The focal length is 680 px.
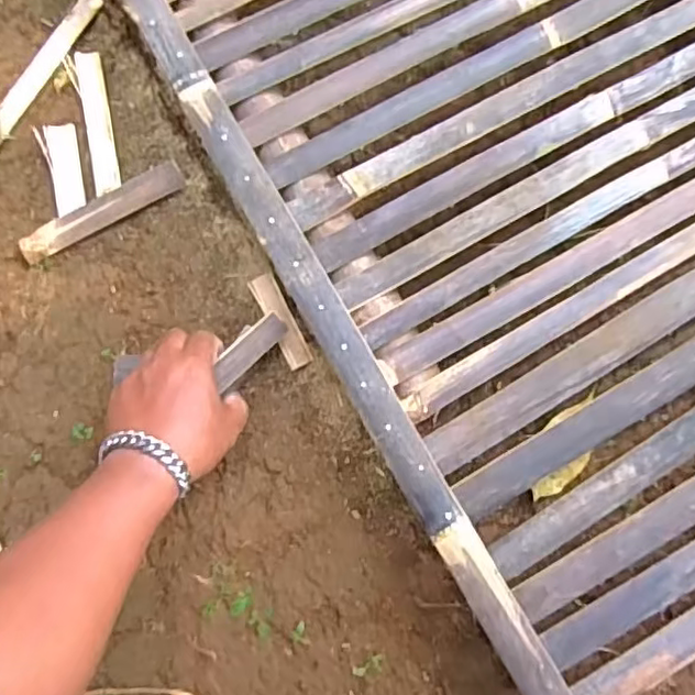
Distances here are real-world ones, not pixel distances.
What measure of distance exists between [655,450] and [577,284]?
0.144m

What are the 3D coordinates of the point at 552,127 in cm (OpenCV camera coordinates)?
(17.4, -19.0, 57.6)

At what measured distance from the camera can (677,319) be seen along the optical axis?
1.872 ft

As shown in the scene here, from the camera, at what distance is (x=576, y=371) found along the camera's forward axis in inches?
21.79

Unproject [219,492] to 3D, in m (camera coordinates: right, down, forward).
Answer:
(-0.110, 0.121, 0.581)

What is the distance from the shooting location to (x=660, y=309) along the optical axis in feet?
1.859

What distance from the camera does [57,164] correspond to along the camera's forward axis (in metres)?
0.593

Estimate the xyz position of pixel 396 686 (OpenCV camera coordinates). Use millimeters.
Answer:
(39, 275, 571)

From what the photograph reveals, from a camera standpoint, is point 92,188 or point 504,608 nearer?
point 504,608

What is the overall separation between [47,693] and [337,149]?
423 millimetres

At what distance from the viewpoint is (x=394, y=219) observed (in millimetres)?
557

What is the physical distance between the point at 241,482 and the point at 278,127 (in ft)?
0.990

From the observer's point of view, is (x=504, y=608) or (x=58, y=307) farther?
(x=58, y=307)

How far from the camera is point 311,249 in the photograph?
21.16 inches

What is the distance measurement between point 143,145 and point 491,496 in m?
0.426

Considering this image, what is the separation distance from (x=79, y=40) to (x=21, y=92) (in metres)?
0.073

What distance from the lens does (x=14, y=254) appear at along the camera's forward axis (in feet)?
1.933

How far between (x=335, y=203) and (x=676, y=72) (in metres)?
0.325

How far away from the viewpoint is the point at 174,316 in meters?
0.592

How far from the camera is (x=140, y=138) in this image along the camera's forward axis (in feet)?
1.981
